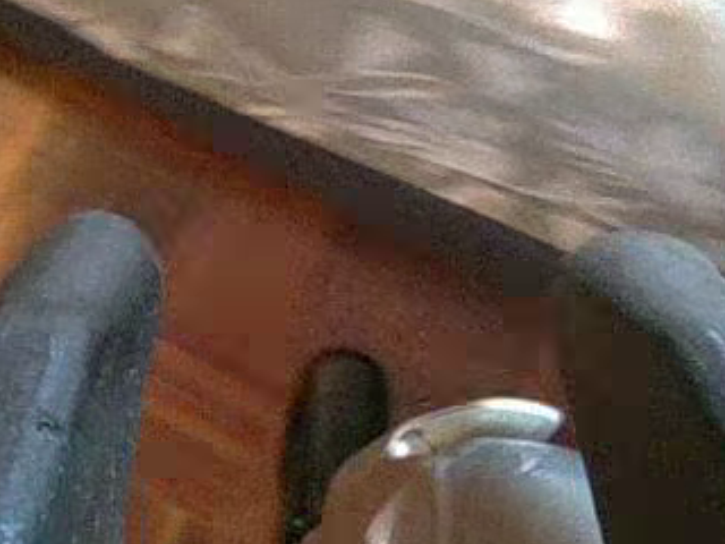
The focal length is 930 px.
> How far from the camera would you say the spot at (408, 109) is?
368 millimetres.
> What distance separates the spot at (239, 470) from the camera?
693 millimetres.
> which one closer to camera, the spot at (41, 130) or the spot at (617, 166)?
The spot at (617, 166).
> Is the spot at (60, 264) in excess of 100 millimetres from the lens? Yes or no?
No.
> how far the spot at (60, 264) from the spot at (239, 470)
630 millimetres.
